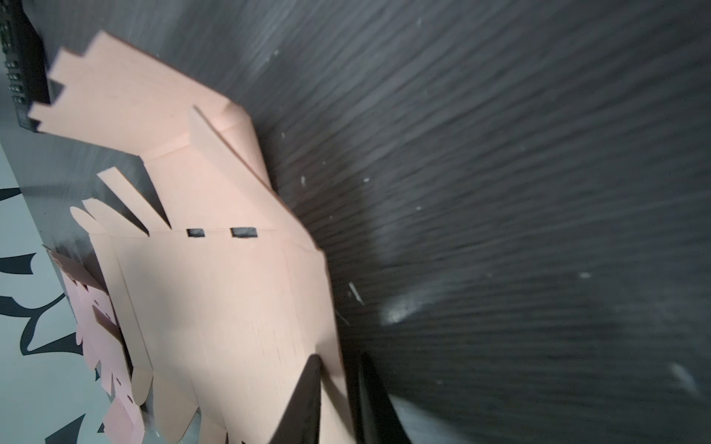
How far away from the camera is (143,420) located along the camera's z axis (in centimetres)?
33.4

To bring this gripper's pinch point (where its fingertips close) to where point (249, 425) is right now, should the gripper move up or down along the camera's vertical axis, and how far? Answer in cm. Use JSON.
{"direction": "down", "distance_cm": 6.3}

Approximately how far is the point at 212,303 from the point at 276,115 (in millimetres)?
96

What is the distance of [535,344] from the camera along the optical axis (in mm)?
62

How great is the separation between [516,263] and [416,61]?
53 millimetres

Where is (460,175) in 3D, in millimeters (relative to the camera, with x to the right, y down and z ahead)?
(31, -12, 63)

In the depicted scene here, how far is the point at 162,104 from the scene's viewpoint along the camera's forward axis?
0.269 feet

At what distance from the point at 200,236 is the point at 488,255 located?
11.8 cm

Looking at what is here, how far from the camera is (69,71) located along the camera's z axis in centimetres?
6.7

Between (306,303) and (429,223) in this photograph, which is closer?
(429,223)

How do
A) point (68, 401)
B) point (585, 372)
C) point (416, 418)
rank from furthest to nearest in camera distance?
point (68, 401) > point (416, 418) > point (585, 372)

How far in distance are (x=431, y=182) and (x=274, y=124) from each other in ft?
0.193

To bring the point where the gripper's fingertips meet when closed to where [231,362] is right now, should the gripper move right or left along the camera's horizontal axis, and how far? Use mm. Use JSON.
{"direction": "left", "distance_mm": 59}

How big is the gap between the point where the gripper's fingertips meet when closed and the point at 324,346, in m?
0.008

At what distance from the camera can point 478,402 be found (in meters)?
0.074

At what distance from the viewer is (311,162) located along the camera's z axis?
87 mm

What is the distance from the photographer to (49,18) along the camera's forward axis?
19.4 cm

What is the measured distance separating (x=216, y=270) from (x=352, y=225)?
0.075m

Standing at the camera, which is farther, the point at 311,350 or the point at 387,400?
the point at 311,350

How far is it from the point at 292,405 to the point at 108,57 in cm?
9.9

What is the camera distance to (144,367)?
242 millimetres

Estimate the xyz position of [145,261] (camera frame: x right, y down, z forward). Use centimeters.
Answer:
(-13.0, 2.3, 16.7)

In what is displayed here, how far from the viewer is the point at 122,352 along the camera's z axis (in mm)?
304

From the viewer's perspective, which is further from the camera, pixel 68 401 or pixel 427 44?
pixel 68 401

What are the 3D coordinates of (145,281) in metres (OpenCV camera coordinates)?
(-0.139, 0.038, 0.178)

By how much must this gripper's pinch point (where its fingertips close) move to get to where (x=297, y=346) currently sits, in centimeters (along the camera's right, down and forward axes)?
(-1.6, -0.3, 1.0)

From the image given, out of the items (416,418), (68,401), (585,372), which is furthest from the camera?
(68,401)
